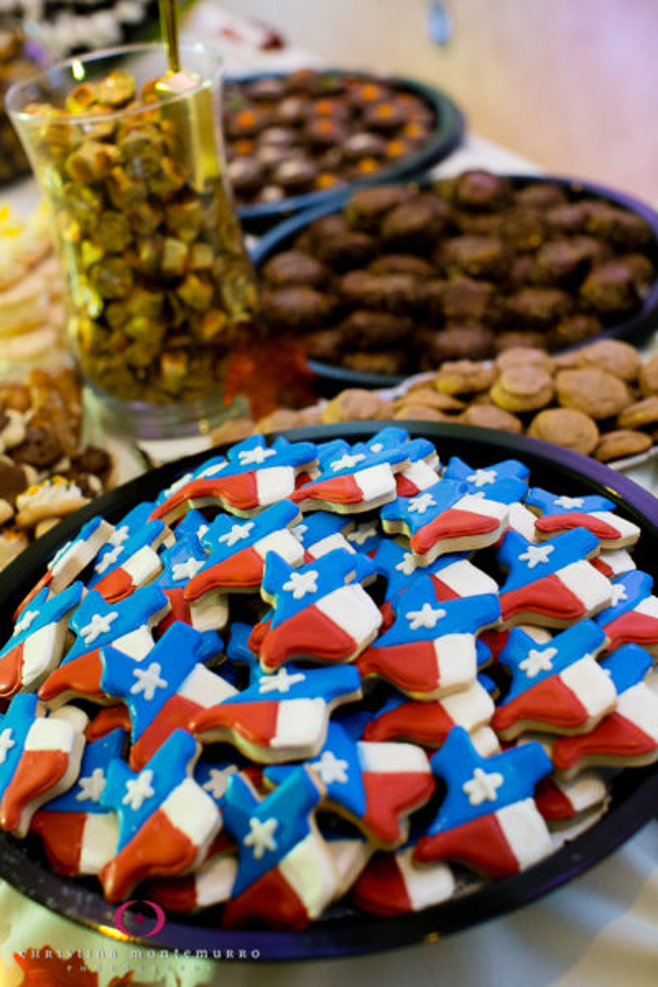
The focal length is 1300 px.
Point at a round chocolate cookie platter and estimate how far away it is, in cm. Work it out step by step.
Pixel: (328, 137)
Edges: (227, 155), (461, 114)
Apparent span = √((461 − 227)² + (155 − 114)²) = 238 px
Physical span ≈ 27.9 cm
Depth = focal length × physical span / apparent span = 1300 × 27.9 / 238 = 152.4 cm
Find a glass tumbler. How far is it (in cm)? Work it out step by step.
Pixel: (142, 229)
Edges: (109, 51), (181, 433)
Apparent span = √((181 − 109)² + (433 − 51)²) = 389 px
Physical span ≈ 28.7 cm
Depth = focal length × physical span / apparent span = 1300 × 28.7 / 389 = 95.9 cm
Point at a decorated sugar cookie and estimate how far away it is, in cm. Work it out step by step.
Pixel: (158, 816)
Edges: (120, 900), (186, 734)
Apparent span = √((186 − 120)² + (900 − 734)²) = 179 px
Physical span ≈ 9.0 cm
Depth = focal length × physical span / apparent span = 1300 × 9.0 / 179 = 65.4 cm
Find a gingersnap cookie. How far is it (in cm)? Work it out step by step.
Pixel: (593, 392)
Edges: (556, 384), (632, 400)
Apparent span = √((632 − 556)² + (400 − 384)²) = 78 px
Physical span ≈ 5.6 cm
Depth = focal length × physical span / apparent span = 1300 × 5.6 / 78 = 93.3 cm
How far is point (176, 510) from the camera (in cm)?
81.2
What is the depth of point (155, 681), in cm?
69.4
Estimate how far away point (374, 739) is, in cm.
68.6
